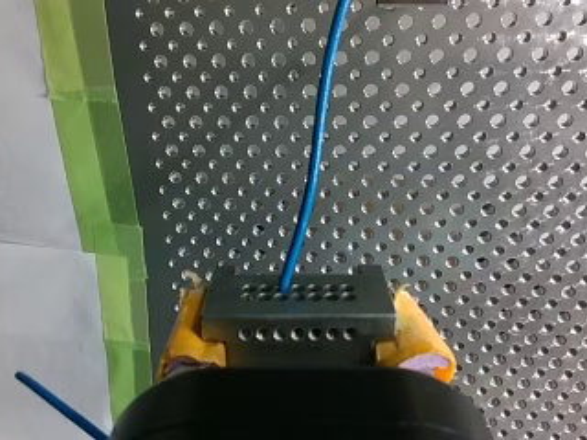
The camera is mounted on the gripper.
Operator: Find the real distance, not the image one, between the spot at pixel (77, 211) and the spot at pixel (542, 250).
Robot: They're about 34.1 cm apart.
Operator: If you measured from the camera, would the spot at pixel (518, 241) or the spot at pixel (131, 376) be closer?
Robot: The spot at pixel (518, 241) is the nearer one.
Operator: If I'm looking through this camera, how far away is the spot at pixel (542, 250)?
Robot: Maybe 38.3 cm.
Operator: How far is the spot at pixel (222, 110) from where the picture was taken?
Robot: Around 38.0 cm.
